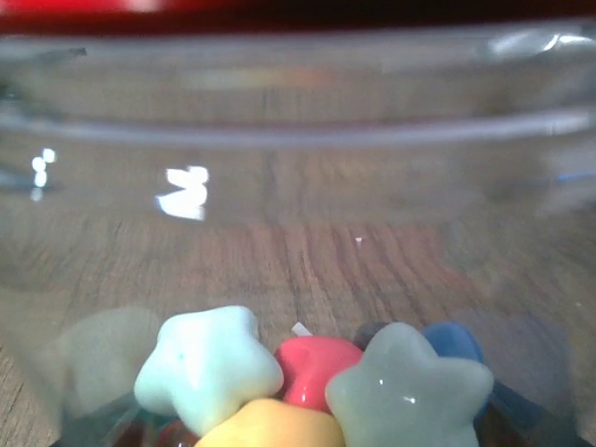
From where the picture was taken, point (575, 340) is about 5.6 inches away.
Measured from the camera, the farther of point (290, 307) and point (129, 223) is point (129, 223).
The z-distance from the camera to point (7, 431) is 5.0 inches.
